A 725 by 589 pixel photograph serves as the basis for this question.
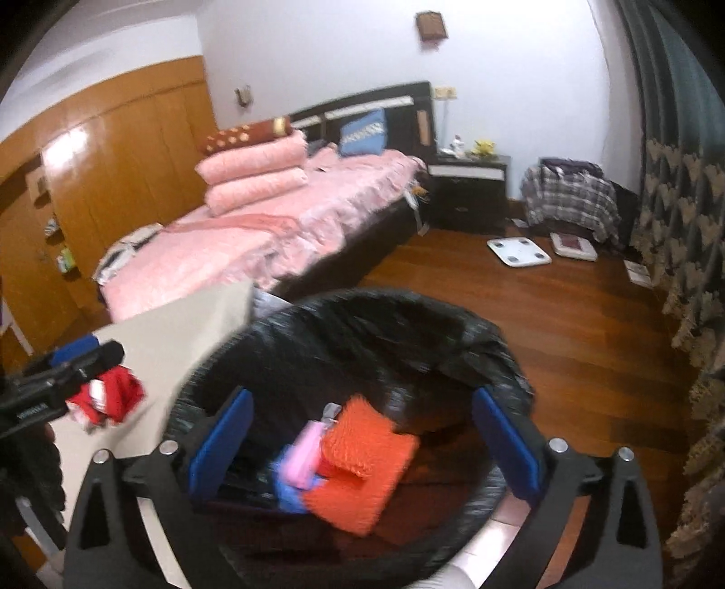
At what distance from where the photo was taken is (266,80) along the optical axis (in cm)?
200.8

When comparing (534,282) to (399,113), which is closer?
(534,282)

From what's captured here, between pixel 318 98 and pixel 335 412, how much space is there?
256.4 cm

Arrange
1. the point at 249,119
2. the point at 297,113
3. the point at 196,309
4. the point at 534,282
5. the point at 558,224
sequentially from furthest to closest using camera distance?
the point at 249,119, the point at 297,113, the point at 558,224, the point at 534,282, the point at 196,309

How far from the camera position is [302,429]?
0.343 meters

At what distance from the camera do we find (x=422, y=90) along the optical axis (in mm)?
1455

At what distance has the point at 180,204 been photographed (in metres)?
2.697

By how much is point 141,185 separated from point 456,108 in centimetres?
323.5

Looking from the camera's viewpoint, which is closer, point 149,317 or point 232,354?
point 232,354

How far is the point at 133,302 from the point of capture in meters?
0.661

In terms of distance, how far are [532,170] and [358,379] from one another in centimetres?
162.1

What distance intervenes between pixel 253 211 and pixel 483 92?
1.621 metres

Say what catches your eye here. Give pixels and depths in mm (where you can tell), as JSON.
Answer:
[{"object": "black-lined trash bin", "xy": [363, 317], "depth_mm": 352}, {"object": "blue scrap", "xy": [288, 494], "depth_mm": 275}, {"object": "red crumpled wrapper", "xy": [109, 399]}, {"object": "pink face mask", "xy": [302, 449], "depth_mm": 297}]

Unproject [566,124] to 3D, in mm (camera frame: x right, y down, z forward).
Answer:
(1268, -1151, 1079)

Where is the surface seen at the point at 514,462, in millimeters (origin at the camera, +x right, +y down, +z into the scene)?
(47, 48, 68)

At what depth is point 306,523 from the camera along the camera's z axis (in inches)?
9.65

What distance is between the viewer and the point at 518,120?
4.150ft

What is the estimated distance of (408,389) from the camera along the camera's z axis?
34.7 cm
